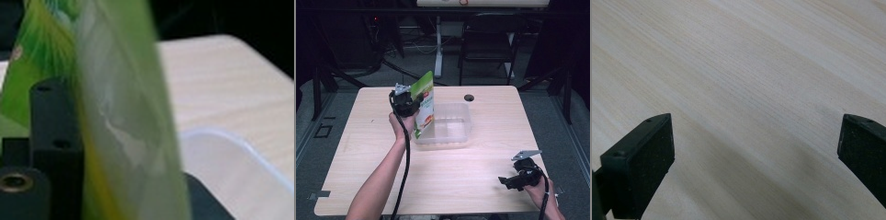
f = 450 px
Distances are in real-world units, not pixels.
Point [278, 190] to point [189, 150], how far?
5.2 centimetres or so.
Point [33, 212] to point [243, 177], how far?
23.5 centimetres or so.
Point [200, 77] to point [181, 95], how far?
4.9 centimetres or so.
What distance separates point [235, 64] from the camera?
55.8 centimetres, roughly.
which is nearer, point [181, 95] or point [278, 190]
Point [278, 190], it seems.
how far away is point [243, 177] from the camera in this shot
Close to 28.9 centimetres.
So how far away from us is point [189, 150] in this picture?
Maybe 28.7 centimetres.
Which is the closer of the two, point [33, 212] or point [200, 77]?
Point [33, 212] is nearer the lens.
